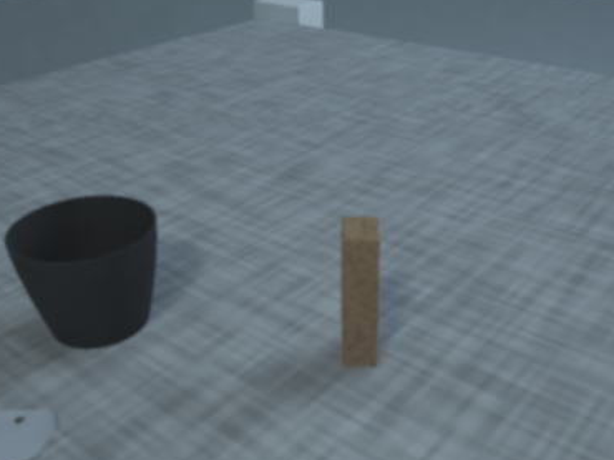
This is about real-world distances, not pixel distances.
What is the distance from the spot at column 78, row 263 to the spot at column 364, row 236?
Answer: 11.2 centimetres.
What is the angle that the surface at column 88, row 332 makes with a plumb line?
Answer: 14°.
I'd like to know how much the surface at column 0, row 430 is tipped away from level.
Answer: 0°.
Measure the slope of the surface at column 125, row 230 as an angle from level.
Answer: 80°.
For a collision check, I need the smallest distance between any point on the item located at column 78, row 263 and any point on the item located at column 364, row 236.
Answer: 8.1 centimetres.
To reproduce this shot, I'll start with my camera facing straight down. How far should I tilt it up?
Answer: 62°.
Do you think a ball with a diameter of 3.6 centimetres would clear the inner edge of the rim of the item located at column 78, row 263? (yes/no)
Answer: Yes.
